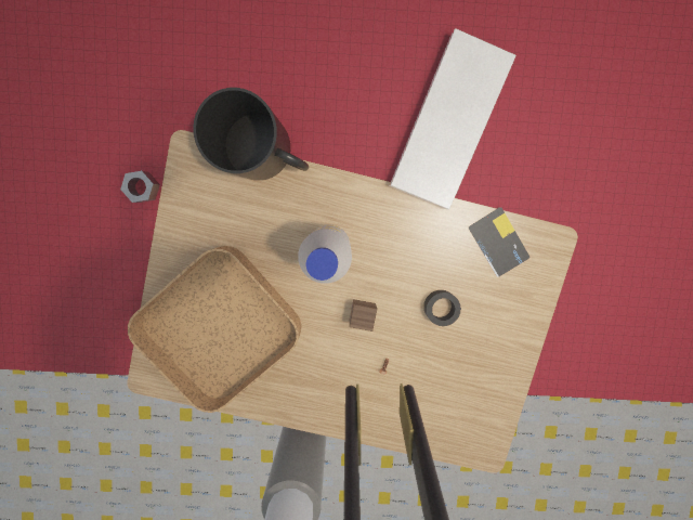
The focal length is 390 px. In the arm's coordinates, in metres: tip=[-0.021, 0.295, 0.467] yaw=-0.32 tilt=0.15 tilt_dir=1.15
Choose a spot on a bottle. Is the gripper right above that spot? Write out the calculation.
Bottle: at (323, 257)
Going straight down, the gripper lands at: (353, 257)
Gap right in the image: about -0.032 m
Gap up in the image: about 0.024 m
Image right, in the arm's axes = (cos(yaw), sin(yaw)) = (cos(-0.32), sin(-0.32)) = (0.949, -0.315)
Image up, in the arm's axes = (-sin(yaw), cos(yaw)) = (0.315, 0.949)
Move = gap right * image right + gap up * image up = -0.032 * (0.949, -0.315) + 0.024 * (0.315, 0.949) = (-0.023, 0.033) m
Goal = tip + move = (-0.021, 0.295) + (-0.023, 0.033) = (-0.044, 0.328) m
Length of the move = sqrt((-0.023)^2 + 0.033^2) = 0.040 m
Lined up (within 0.02 m)? 0.040 >= 0.02, so no
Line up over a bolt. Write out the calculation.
Bolt: at (384, 367)
Going straight down, the gripper lands at: (353, 257)
Gap right in the image: about 0.045 m
Gap up in the image: about -0.163 m
Image right, in the arm's axes = (cos(yaw), sin(yaw)) = (cos(-0.32), sin(-0.32)) = (0.949, -0.315)
Image up, in the arm's axes = (-sin(yaw), cos(yaw)) = (0.315, 0.949)
Move = gap right * image right + gap up * image up = 0.045 * (0.949, -0.315) + (-0.163) * (0.315, 0.949) = (-0.009, -0.169) m
Goal = tip + move = (-0.021, 0.295) + (-0.009, -0.169) = (-0.030, 0.126) m
Length of the move = sqrt((-0.009)^2 + (-0.169)^2) = 0.169 m
Lined up before the move (within 0.02 m)? 0.169 >= 0.02, so no
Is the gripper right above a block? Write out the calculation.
Block: at (363, 315)
Going straight down, the gripper lands at: (353, 257)
Gap right in the image: about 0.012 m
Gap up in the image: about -0.077 m
Image right, in the arm's axes = (cos(yaw), sin(yaw)) = (cos(-0.32), sin(-0.32)) = (0.949, -0.315)
Image up, in the arm's axes = (-sin(yaw), cos(yaw)) = (0.315, 0.949)
Move = gap right * image right + gap up * image up = 0.012 * (0.949, -0.315) + (-0.077) * (0.315, 0.949) = (-0.013, -0.077) m
Goal = tip + move = (-0.021, 0.295) + (-0.013, -0.077) = (-0.034, 0.218) m
Length of the move = sqrt((-0.013)^2 + (-0.077)^2) = 0.078 m
Lined up (within 0.02 m)? 0.078 >= 0.02, so no
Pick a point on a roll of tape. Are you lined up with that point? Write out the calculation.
Roll of tape: at (452, 313)
Going straight down, the gripper lands at: (353, 257)
Gap right in the image: about 0.139 m
Gap up in the image: about -0.082 m
Image right, in the arm's axes = (cos(yaw), sin(yaw)) = (cos(-0.32), sin(-0.32)) = (0.949, -0.315)
Image up, in the arm's axes = (-sin(yaw), cos(yaw)) = (0.315, 0.949)
Move = gap right * image right + gap up * image up = 0.139 * (0.949, -0.315) + (-0.082) * (0.315, 0.949) = (0.106, -0.122) m
Goal = tip + move = (-0.021, 0.295) + (0.106, -0.122) = (0.085, 0.173) m
Length of the move = sqrt(0.106^2 + (-0.122)^2) = 0.162 m
Lined up (within 0.02 m)? 0.162 >= 0.02, so no
